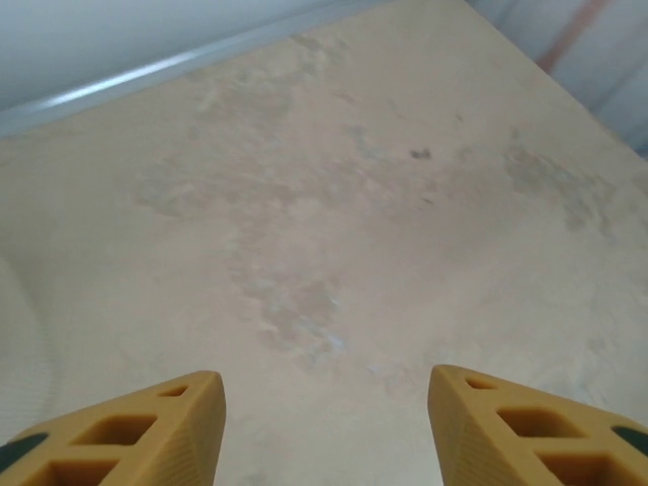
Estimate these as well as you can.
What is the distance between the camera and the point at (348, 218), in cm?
Roughly 47 cm

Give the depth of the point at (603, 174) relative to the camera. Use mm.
Roughly 575 mm

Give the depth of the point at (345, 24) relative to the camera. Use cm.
Roughly 62 cm

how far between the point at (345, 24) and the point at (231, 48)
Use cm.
Roughly 19 cm

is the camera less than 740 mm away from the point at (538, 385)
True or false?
True

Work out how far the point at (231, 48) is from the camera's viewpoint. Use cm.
Roughly 56 cm

